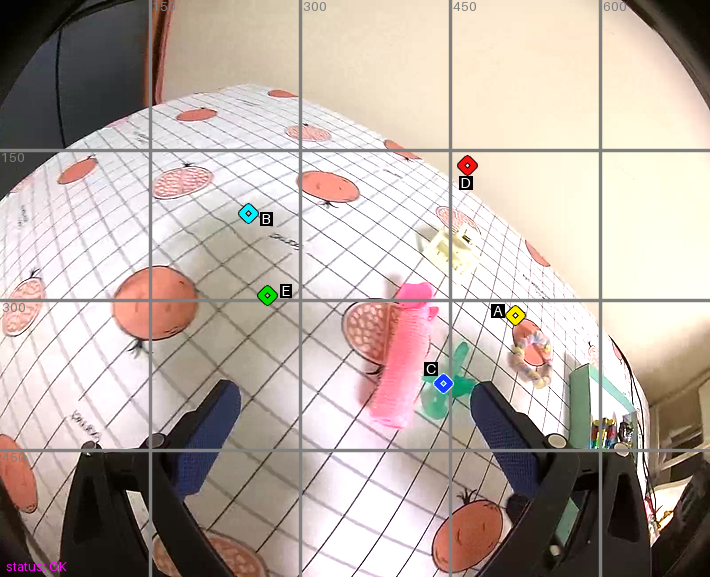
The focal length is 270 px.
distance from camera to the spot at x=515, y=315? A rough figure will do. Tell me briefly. Close to 28 cm.
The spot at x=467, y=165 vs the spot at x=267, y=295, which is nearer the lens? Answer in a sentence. Pretty sure it's the spot at x=267, y=295.
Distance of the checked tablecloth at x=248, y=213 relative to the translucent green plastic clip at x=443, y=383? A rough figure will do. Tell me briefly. Just about 22 cm.
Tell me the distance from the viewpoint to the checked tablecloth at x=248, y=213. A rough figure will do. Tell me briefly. 23 cm.
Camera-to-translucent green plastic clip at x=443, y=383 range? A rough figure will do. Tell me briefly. 20 cm from the camera.
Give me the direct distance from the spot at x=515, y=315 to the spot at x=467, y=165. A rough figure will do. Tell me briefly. 29 cm or so.
